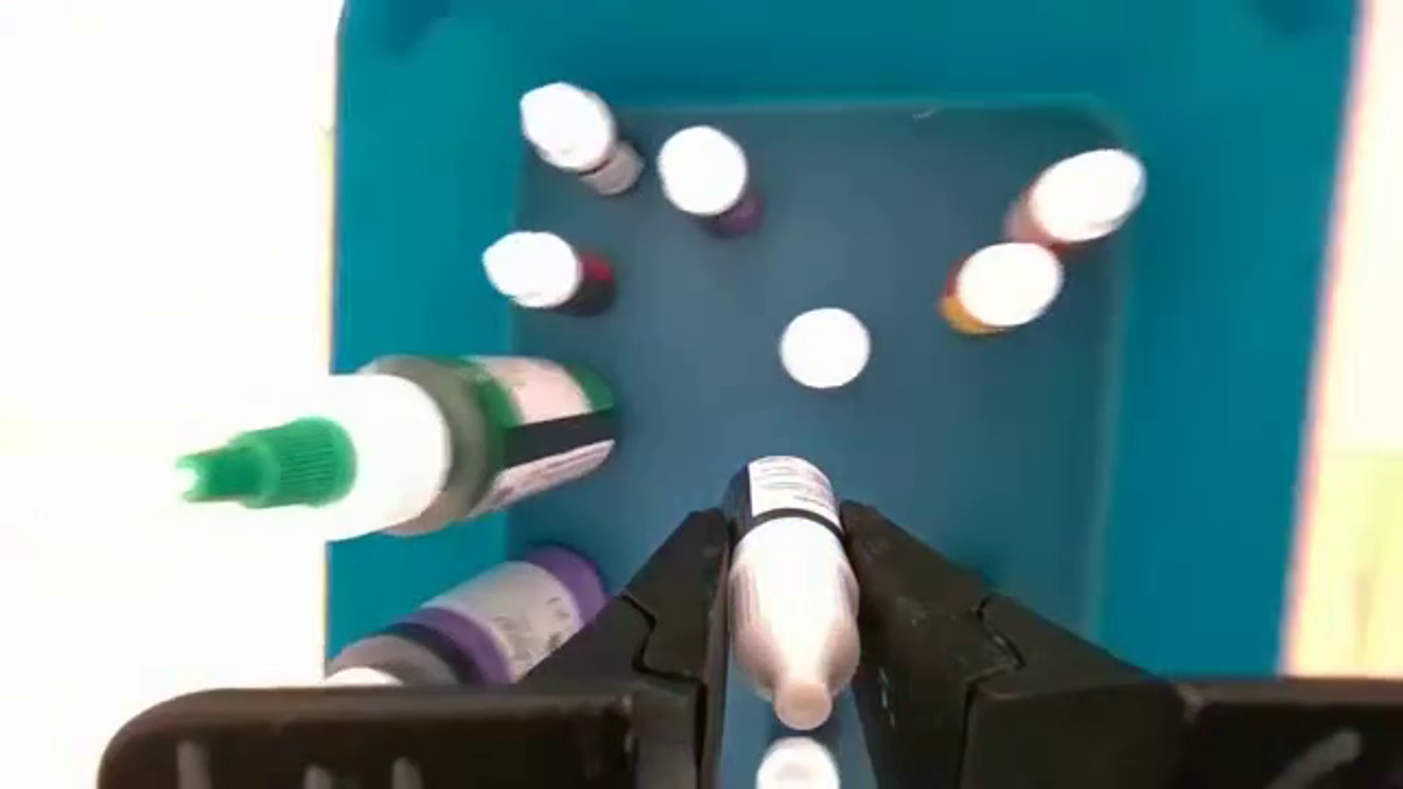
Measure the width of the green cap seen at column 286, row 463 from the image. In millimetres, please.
11 millimetres
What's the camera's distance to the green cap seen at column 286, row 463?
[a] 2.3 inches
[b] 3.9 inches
b
